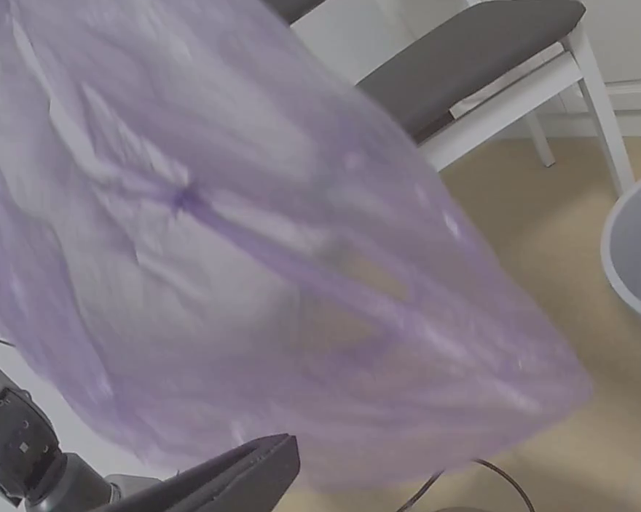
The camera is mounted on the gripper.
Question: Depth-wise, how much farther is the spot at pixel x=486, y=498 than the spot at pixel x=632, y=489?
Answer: Roughly 15.1 cm.

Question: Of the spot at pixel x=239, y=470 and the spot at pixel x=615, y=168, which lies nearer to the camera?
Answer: The spot at pixel x=239, y=470.

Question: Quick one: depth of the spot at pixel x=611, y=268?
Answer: Roughly 29.4 cm.

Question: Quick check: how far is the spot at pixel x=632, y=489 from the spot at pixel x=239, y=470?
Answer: Roughly 51.4 cm.

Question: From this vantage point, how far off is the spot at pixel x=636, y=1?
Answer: Roughly 40.8 cm.

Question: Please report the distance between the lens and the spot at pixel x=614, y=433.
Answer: Roughly 37.1 cm.

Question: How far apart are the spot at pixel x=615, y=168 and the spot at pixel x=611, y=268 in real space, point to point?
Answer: Roughly 23.4 cm.

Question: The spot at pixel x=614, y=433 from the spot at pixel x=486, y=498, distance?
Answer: Roughly 21.3 cm.

